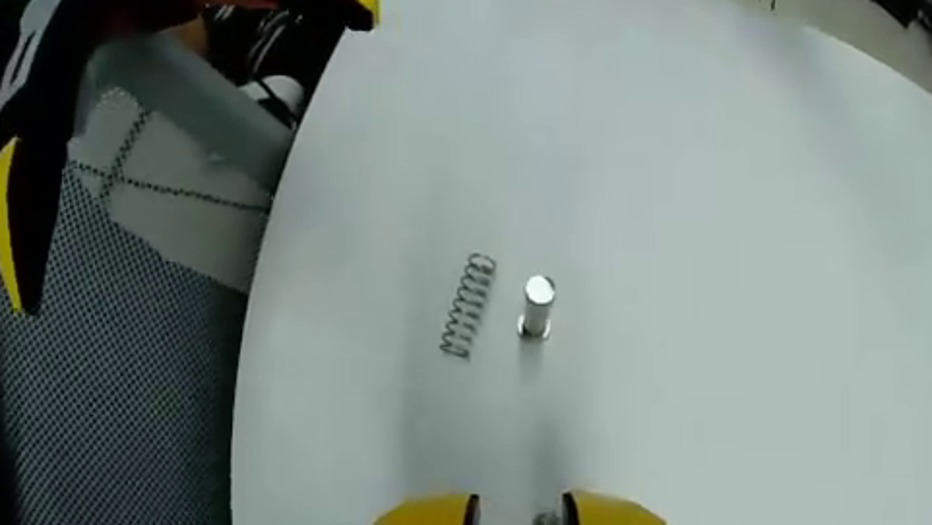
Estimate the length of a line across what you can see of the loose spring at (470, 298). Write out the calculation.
Real size ≈ 5.6 cm
Edge pixels: (452, 354), (485, 255)
Apparent size = √((485 − 452)² + (354 − 255)²) = 104 px
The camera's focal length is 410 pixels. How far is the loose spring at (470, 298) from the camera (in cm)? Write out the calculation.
Distance = focal length × real size / apparent size = 410 × 5.6 / 104 = 22.1 cm
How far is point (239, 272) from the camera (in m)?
0.235
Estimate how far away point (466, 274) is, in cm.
21.8
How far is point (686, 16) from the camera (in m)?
0.296
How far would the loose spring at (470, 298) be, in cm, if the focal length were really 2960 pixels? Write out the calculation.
Distance = focal length × real size / apparent size = 2960 × 5.6 / 104 = 159.4 cm
